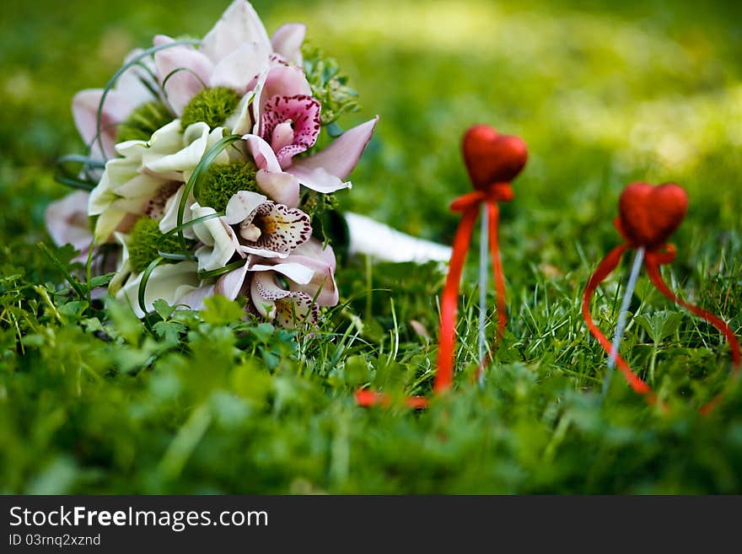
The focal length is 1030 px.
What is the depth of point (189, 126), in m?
0.59
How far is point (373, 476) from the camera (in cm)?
46.5
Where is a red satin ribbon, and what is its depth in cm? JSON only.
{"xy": [454, 282], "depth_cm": 52.7}
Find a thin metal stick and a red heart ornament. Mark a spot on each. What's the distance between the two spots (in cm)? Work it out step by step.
Thin metal stick: at (483, 285), depth ≈ 53.3 cm
Red heart ornament: at (651, 212), depth ≈ 51.9 cm
Gap across the image ≈ 9.1 cm
Depth gap = 53.3 − 51.9 = 1.4 cm
Distance = √(gap across the image² + depth gap²) = √(9.1² + 1.4²) = 9.2 cm
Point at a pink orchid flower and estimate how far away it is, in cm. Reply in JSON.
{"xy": [279, 286], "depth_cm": 59.0}
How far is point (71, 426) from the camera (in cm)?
47.9
